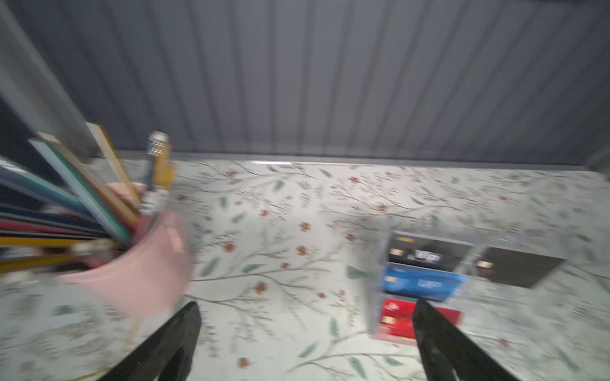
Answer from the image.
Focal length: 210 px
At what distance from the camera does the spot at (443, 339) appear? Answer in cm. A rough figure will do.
It's roughly 7 cm from the lens.
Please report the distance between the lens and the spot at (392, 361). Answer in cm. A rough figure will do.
It's roughly 24 cm from the lens.
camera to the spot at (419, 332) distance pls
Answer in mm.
I'd say 89 mm.
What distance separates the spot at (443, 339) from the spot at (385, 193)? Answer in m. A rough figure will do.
Estimated: 0.36 m.
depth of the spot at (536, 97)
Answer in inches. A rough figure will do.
I'd estimate 16 in.
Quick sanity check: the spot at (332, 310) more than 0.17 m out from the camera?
yes
